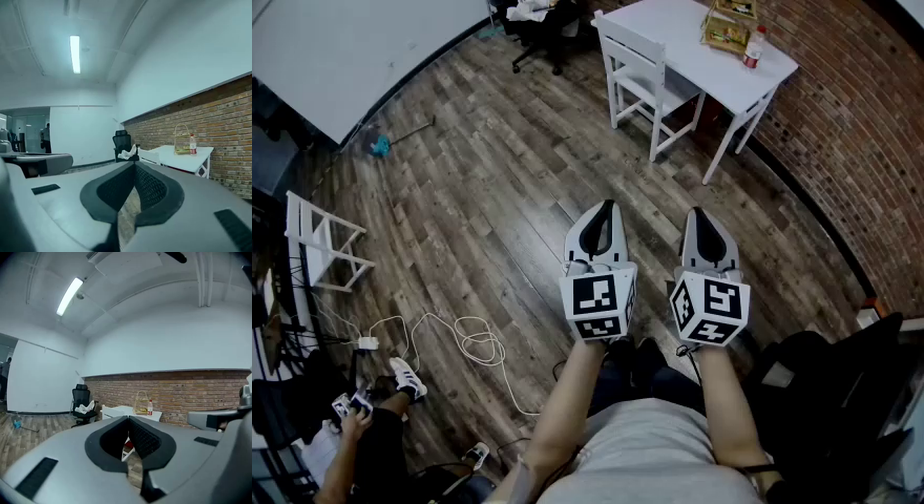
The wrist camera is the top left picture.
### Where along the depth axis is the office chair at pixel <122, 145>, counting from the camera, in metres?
Roughly 2.231 m.

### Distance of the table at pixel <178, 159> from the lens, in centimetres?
Close to 67.0 cm.

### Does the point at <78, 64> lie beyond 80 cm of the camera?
yes

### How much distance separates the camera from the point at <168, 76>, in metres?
It's roughly 1.042 m from the lens.

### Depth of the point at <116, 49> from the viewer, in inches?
Around 63.1 in.

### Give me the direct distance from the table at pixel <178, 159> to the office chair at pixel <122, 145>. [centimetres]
My estimate is 167.7 cm.

